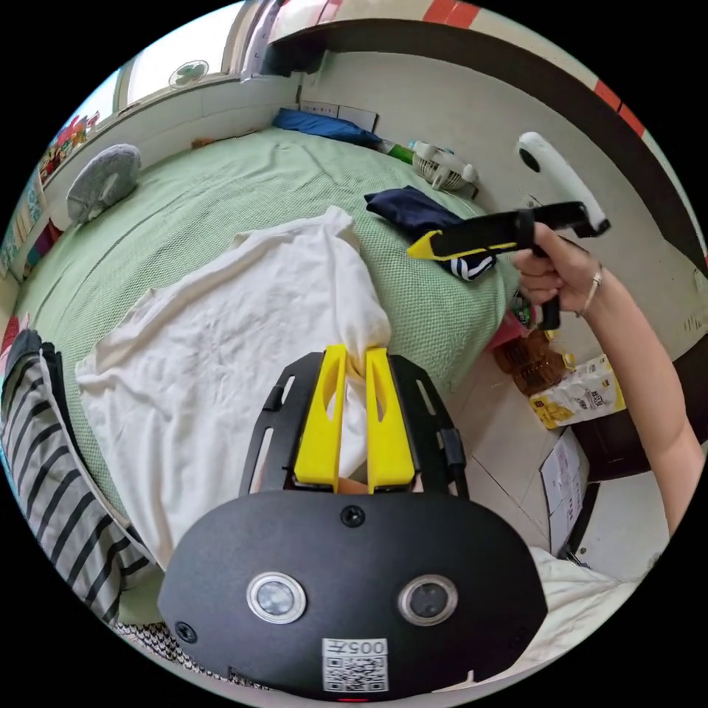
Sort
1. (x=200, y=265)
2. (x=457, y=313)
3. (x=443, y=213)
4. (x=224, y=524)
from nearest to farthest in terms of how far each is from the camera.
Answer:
(x=224, y=524) < (x=200, y=265) < (x=457, y=313) < (x=443, y=213)

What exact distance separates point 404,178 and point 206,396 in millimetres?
811

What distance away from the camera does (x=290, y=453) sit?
0.07 metres

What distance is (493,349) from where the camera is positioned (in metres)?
0.97

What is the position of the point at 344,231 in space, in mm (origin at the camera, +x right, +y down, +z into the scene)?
(-22, -209, 303)

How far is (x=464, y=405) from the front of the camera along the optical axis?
84.7 cm

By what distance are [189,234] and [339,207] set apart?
317 mm

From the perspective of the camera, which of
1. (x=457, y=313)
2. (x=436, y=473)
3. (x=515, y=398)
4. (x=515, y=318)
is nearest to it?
(x=436, y=473)

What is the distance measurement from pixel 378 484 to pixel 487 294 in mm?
483

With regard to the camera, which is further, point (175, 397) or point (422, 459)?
point (175, 397)

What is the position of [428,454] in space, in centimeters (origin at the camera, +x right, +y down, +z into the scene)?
(2.6, 3.5, 6.8)

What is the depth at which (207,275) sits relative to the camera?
10.11 inches

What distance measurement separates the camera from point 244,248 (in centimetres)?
28.2

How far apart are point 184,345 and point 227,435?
0.14 m

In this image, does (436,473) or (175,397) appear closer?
(436,473)

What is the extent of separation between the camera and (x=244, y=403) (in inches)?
8.44

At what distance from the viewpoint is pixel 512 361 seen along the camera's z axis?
0.91m

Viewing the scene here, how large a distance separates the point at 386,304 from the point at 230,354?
8.83 inches

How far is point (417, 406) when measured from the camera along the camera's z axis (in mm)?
85

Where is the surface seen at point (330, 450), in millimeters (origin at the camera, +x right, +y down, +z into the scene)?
(-10, 32, 69)

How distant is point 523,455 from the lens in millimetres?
815

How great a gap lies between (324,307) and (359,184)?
44.6cm

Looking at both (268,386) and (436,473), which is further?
(268,386)
